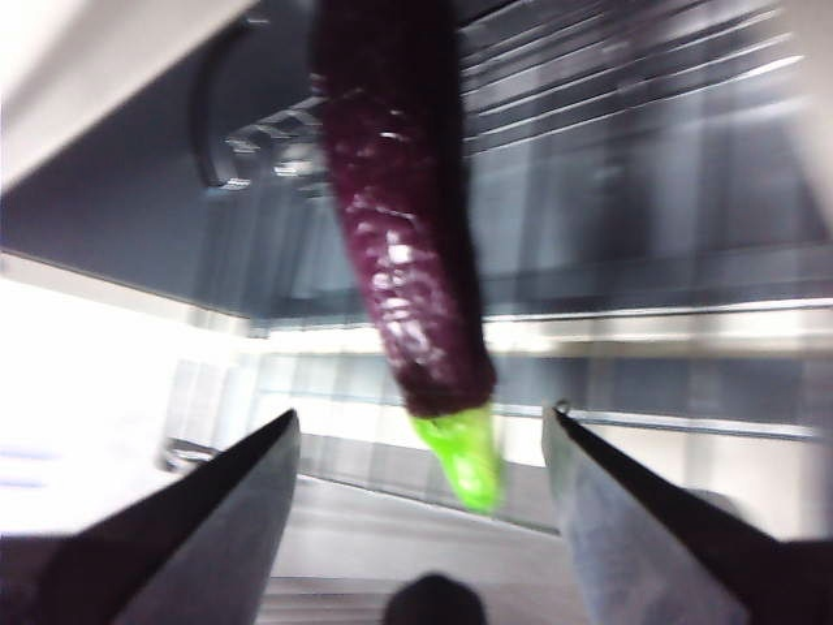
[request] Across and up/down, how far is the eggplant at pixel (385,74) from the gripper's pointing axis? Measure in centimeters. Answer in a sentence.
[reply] You'd move 0.9cm left and 7.4cm up.
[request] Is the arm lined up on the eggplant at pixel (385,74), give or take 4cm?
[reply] No.
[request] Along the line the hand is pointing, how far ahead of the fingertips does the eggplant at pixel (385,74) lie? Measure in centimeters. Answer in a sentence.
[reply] The eggplant at pixel (385,74) is 2.7cm ahead.
